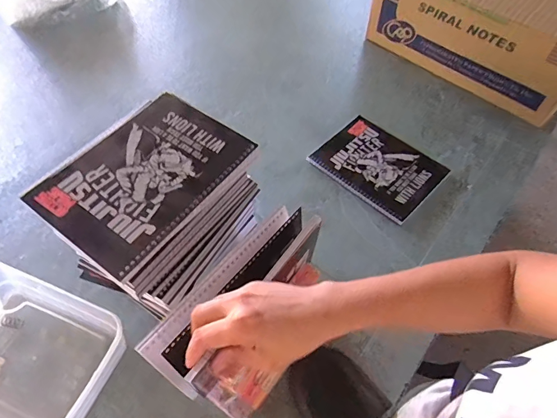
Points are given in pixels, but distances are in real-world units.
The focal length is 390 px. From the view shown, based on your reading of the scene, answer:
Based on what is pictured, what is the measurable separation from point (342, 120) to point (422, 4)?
0.27 metres

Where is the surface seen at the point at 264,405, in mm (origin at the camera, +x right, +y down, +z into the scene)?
(-17, 234, 469)

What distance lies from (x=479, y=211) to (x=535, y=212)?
5.142ft

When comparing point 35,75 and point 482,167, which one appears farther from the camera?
point 35,75

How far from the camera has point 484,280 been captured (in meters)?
0.37

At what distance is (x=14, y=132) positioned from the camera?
2.441 feet

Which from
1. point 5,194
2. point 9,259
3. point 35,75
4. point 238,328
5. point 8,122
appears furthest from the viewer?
point 35,75

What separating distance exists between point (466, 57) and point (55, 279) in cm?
81.3

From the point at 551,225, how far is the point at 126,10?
2.04 metres

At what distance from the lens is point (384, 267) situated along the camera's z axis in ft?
1.89

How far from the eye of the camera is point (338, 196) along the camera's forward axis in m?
0.64

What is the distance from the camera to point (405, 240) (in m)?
0.60

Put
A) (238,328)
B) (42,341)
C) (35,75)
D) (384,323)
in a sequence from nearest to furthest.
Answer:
(238,328)
(384,323)
(42,341)
(35,75)

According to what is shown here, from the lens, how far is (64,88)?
0.82 m

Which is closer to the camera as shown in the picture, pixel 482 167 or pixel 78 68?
pixel 482 167

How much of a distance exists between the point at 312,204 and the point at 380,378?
0.872ft

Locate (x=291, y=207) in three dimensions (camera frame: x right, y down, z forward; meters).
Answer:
(0.021, -0.003, 0.624)

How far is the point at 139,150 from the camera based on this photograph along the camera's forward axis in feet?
1.39

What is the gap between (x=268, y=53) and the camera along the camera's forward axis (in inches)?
33.40

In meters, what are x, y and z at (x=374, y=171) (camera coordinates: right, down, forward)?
(0.165, -0.065, 0.676)

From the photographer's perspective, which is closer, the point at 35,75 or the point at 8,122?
the point at 8,122

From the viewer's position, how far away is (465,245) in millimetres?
608

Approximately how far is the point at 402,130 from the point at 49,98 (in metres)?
0.70
